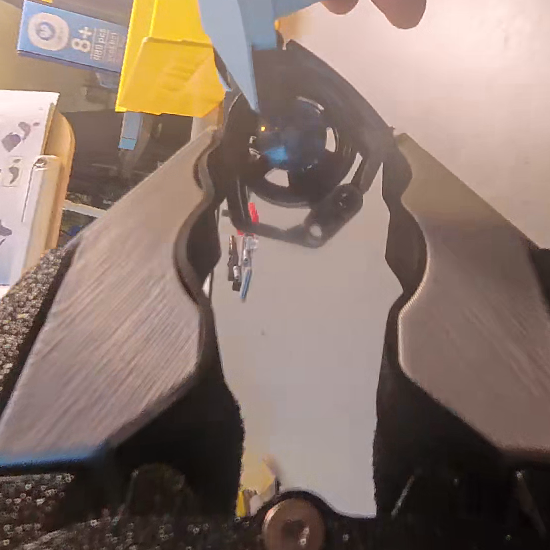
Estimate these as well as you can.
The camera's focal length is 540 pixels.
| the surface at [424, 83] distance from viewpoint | 22 centimetres |
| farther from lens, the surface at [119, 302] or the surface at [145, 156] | The surface at [145, 156] |
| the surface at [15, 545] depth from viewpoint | 6 centimetres |
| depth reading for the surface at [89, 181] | 207 centimetres |
